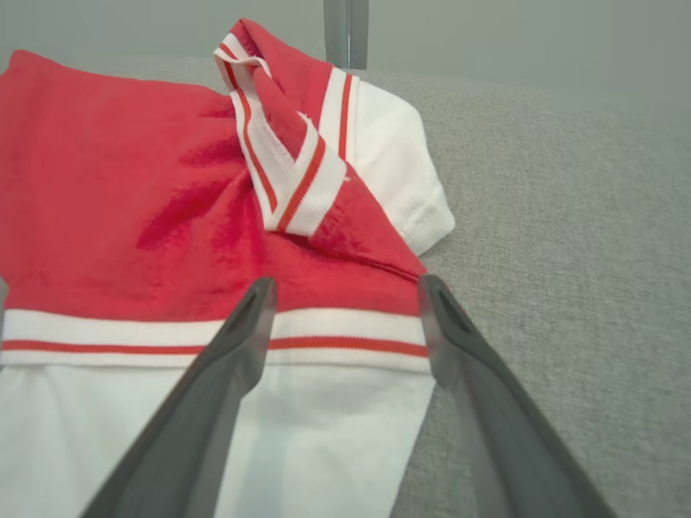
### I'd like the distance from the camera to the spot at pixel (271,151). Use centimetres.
~14.4 centimetres

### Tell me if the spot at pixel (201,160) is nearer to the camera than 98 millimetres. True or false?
False

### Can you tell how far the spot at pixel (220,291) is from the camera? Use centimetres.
~13.2 centimetres

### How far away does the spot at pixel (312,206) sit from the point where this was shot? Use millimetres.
~129 millimetres

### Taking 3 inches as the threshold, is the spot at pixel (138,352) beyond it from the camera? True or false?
True

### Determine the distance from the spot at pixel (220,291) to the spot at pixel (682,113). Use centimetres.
~35.1 centimetres

